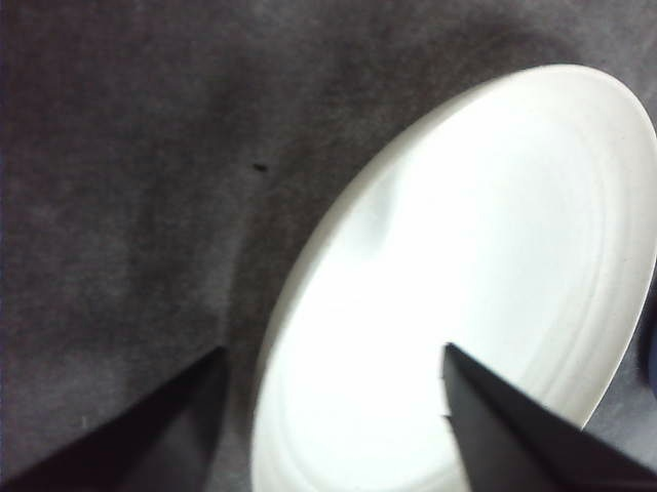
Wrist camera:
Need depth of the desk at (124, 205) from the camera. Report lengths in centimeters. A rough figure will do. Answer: 11 cm.
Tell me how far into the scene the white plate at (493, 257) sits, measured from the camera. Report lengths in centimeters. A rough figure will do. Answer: 19 cm.
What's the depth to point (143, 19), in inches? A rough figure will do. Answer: 4 in.
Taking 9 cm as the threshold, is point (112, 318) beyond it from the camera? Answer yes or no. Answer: Yes.
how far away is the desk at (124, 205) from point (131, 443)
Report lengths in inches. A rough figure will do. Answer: 2 in.
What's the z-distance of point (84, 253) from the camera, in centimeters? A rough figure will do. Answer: 11 cm.
